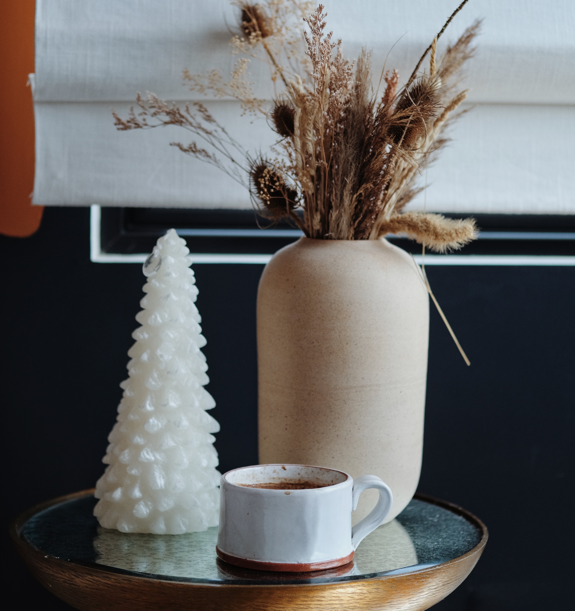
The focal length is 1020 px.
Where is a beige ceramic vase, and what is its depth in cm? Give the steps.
Pixel: (345, 362)
Opposite edges: (330, 240), (362, 516)
Span in pixels = √((362 − 330)² + (516 − 240)²) = 278 px
Real span ≈ 20.9 cm
Distance = focal length × real span / span in pixels = 1020 × 20.9 / 278 = 76.7 cm
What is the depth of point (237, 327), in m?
1.02
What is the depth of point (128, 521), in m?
0.78
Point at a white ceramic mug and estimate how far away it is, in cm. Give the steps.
Pixel: (294, 517)
Opposite edges: (219, 523), (390, 508)
Span in pixels = √((390 − 219)² + (523 − 508)²) = 172 px
Real span ≈ 11.5 cm
Distance = focal length × real span / span in pixels = 1020 × 11.5 / 172 = 68.2 cm
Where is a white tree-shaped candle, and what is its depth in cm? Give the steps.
Pixel: (162, 412)
Opposite edges: (155, 532), (172, 229)
Span in pixels = √((172 − 155)² + (532 − 229)²) = 303 px
Real span ≈ 23.6 cm
Distance = focal length × real span / span in pixels = 1020 × 23.6 / 303 = 79.4 cm
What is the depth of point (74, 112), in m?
0.94
